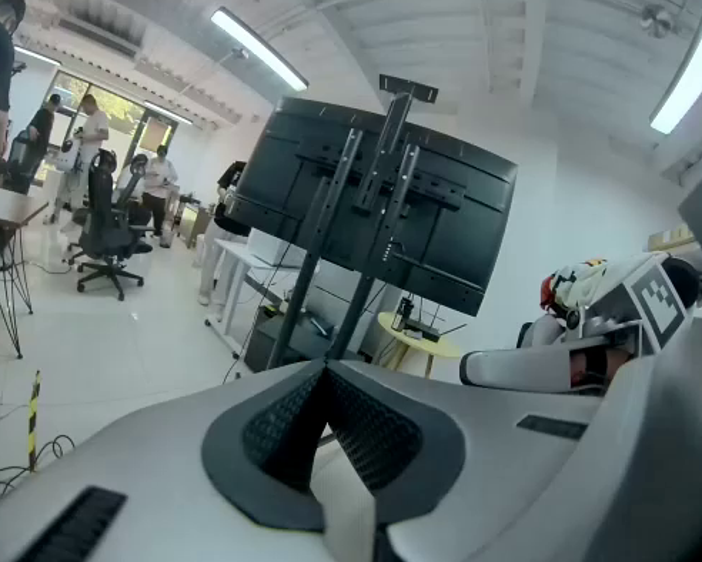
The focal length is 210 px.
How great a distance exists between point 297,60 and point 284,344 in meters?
2.921

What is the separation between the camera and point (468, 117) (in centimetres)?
151.9

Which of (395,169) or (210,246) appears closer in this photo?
(395,169)

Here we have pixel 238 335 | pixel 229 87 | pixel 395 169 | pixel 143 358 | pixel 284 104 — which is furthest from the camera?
pixel 229 87

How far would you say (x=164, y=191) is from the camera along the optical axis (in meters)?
2.417

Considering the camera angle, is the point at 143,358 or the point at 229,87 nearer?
the point at 143,358

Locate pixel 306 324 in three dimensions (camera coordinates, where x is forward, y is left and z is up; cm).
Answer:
(145.1, 30.2, -30.2)

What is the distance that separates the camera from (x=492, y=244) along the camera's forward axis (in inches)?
31.93

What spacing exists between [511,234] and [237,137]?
4.511m

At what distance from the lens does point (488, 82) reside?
130.6 cm

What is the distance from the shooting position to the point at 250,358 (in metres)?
1.438

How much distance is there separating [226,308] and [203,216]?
2636 millimetres

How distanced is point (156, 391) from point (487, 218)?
6.051 ft

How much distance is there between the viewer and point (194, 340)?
1.423 meters

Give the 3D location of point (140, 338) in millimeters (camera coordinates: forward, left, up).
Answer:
(1102, 1436, -463)

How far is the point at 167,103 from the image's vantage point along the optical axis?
8.371 feet

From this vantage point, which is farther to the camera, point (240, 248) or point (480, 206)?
point (240, 248)

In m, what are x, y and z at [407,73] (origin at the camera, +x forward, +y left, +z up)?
(1.567, -0.633, 2.059)

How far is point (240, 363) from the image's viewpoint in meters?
1.466

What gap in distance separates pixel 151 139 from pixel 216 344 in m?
4.568

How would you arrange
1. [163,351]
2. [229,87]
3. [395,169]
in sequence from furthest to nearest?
[229,87], [163,351], [395,169]

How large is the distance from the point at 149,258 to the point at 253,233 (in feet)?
6.629

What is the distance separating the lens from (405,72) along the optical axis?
155.6 cm
